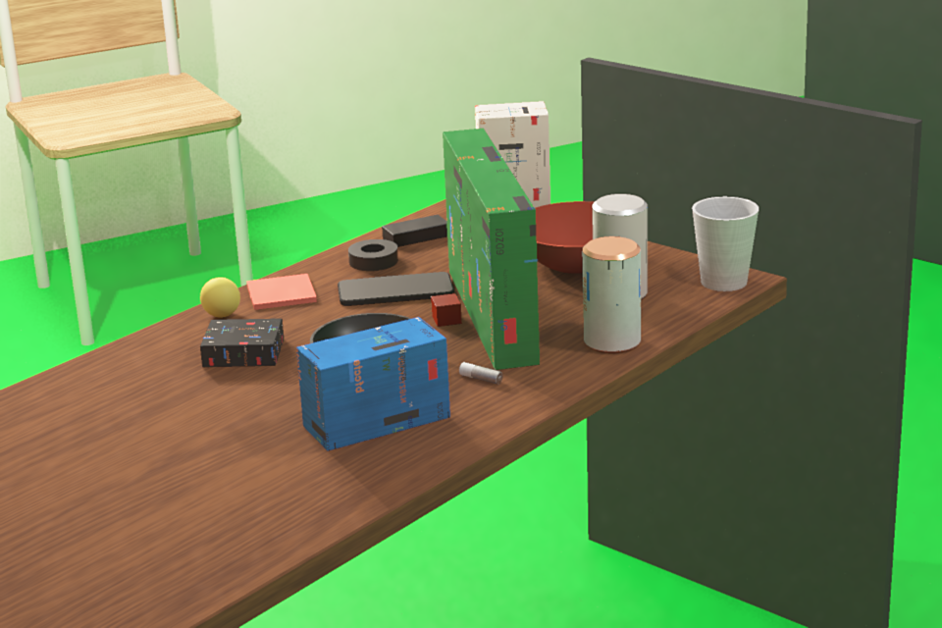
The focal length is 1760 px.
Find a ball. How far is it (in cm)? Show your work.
Location: (220, 297)
Opposite edges: (200, 297), (239, 297)
Size in pixels = 239 − 200 = 39 px
True size ≈ 4.7 cm
Depth = focal length × true size ÷ size in pixels = 1760 × 4.7 ÷ 39 = 212.1 cm
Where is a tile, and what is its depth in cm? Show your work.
Location: (281, 291)
Opposite edges: (250, 295), (313, 287)
Size in pixels = √((313 − 250)² + (295 − 287)²) = 64 px
True size ≈ 7.9 cm
Depth = focal length × true size ÷ size in pixels = 1760 × 7.9 ÷ 64 = 217.2 cm
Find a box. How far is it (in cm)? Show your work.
Location: (242, 342)
Opposite edges: (201, 342), (282, 342)
Size in pixels = 282 − 201 = 81 px
True size ≈ 9.3 cm
Depth = focal length × true size ÷ size in pixels = 1760 × 9.3 ÷ 81 = 202.1 cm
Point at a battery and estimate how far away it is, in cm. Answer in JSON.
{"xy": [481, 373], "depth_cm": 197.3}
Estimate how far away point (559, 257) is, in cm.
220.8
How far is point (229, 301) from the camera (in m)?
2.148
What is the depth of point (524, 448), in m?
1.873
